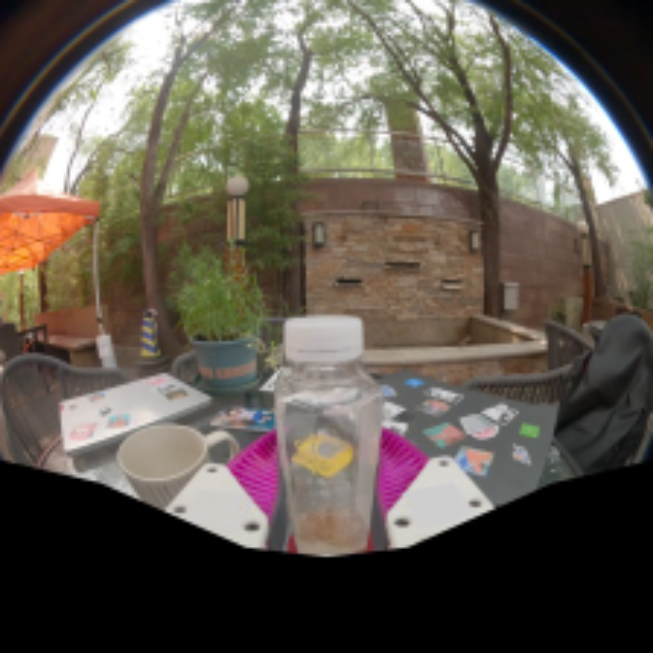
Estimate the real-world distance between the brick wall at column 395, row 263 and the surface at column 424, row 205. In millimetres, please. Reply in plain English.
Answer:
distance from the brick wall at column 395, row 263 to the surface at column 424, row 205 is roughly 995mm
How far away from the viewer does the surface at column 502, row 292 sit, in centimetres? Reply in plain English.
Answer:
The depth of the surface at column 502, row 292 is 324.6cm.
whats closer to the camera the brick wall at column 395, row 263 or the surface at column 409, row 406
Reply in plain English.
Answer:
When the brick wall at column 395, row 263 and the surface at column 409, row 406 are compared by distance to the camera, the closer is the surface at column 409, row 406.
